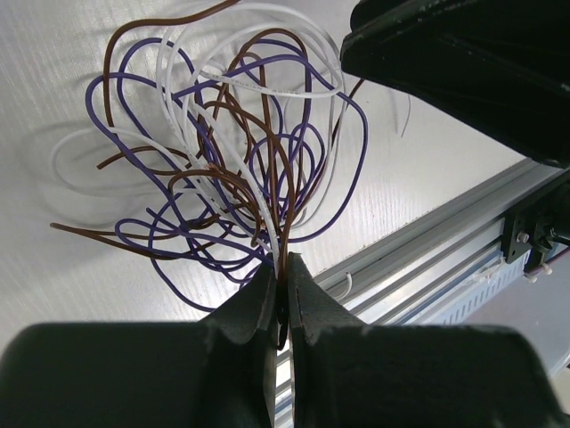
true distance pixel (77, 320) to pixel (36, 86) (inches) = 4
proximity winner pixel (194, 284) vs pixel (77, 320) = pixel (77, 320)
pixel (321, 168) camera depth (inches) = 8
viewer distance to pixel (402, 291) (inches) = 12
